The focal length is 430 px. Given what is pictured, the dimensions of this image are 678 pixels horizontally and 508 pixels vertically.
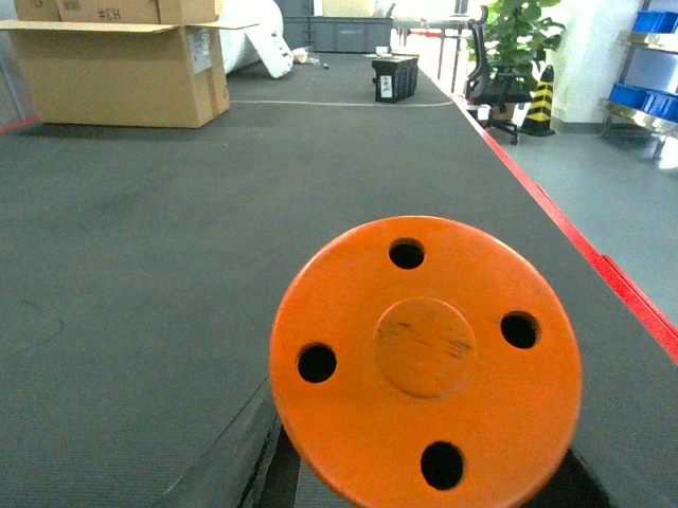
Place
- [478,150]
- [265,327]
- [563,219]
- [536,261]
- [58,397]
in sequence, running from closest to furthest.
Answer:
[58,397]
[265,327]
[536,261]
[563,219]
[478,150]

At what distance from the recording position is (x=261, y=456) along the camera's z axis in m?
0.067

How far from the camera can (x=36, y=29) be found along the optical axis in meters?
1.000

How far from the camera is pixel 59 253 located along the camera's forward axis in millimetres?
596

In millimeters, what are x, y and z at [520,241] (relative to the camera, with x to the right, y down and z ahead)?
(266, -34, 649)

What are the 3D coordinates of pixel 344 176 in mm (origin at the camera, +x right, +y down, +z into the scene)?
(-3, -181, 882)

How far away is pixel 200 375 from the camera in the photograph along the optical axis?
40.6 cm

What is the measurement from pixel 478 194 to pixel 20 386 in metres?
0.737

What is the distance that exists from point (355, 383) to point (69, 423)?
0.391 meters

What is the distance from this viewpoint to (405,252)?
7.1 centimetres

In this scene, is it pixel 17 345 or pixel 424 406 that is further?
pixel 17 345

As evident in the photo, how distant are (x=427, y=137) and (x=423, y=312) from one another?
112.5cm

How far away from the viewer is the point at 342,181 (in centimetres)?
85.3

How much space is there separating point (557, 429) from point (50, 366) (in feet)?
1.568

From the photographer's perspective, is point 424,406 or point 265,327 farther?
point 265,327

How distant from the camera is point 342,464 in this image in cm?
6.4

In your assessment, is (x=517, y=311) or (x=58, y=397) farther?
(x=58, y=397)

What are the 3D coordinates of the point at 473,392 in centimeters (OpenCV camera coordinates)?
(1.9, 2.0, 6.5)

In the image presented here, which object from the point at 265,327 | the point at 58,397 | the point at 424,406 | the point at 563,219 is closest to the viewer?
the point at 424,406

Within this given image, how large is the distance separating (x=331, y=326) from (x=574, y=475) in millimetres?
44

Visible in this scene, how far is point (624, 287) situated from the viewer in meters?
0.546

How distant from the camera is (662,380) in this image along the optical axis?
40.9cm
